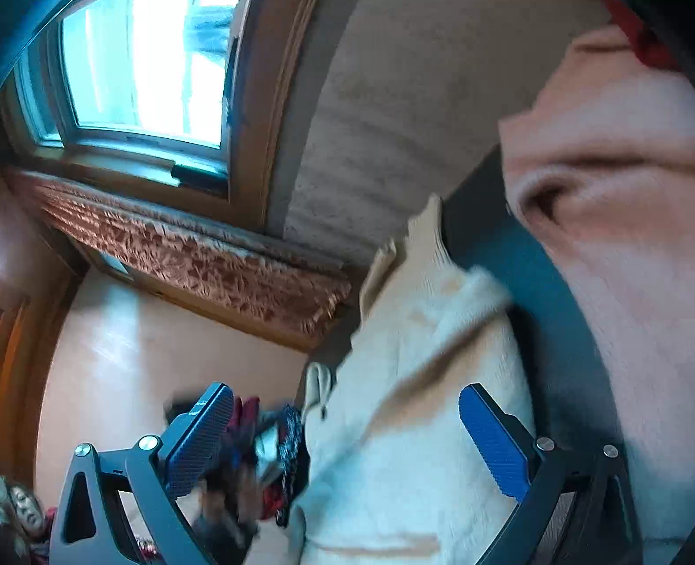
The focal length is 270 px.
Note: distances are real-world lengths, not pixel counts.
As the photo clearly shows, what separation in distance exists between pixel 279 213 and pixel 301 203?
8.3 centimetres

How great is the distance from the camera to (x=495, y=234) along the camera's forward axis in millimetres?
241

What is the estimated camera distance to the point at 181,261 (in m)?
0.80

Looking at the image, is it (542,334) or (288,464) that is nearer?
(542,334)

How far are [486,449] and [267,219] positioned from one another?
78.2cm

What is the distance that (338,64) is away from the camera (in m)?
0.37

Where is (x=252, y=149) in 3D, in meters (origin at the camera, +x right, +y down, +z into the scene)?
(-0.227, -0.323, 0.572)

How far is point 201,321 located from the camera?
6.210 feet

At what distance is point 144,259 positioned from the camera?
0.82m

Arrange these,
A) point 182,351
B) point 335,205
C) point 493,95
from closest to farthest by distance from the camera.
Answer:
point 493,95 → point 335,205 → point 182,351

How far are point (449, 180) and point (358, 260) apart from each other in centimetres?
38.1

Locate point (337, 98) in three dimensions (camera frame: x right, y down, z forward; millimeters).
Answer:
(-18, -354, 434)

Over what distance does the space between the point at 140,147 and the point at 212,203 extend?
0.39 m

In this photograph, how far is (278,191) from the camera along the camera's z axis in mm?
668

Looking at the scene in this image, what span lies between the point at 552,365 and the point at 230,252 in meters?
0.77

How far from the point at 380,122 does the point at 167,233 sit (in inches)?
27.31

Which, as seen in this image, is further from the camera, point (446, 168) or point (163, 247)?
point (163, 247)

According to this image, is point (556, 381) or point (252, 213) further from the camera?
point (252, 213)

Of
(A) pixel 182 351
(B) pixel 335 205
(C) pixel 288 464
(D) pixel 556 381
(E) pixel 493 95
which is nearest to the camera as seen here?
(D) pixel 556 381

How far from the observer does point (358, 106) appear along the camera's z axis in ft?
1.45

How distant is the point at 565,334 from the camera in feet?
0.42

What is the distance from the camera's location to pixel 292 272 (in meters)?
0.76

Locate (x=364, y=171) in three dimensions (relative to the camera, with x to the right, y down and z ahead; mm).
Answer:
(38, -251, 579)
